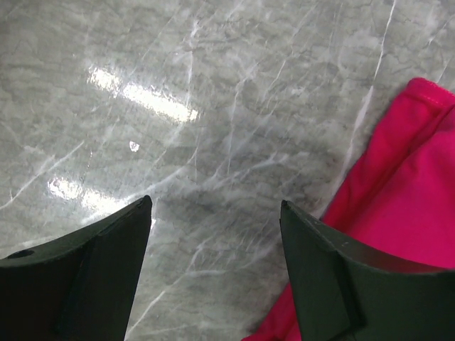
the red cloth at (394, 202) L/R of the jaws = right
